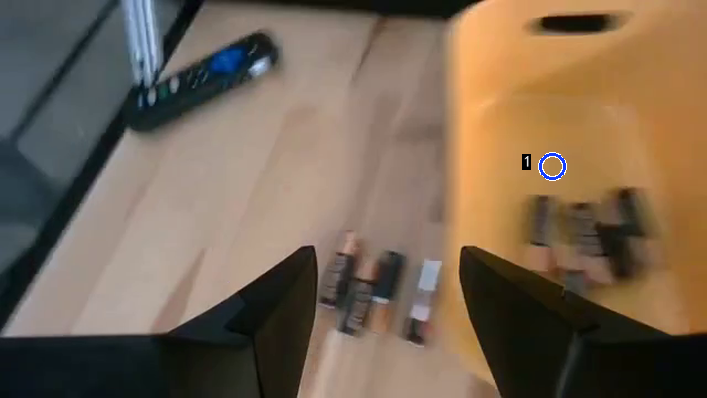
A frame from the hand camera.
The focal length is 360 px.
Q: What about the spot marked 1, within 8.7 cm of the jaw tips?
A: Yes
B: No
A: B: No
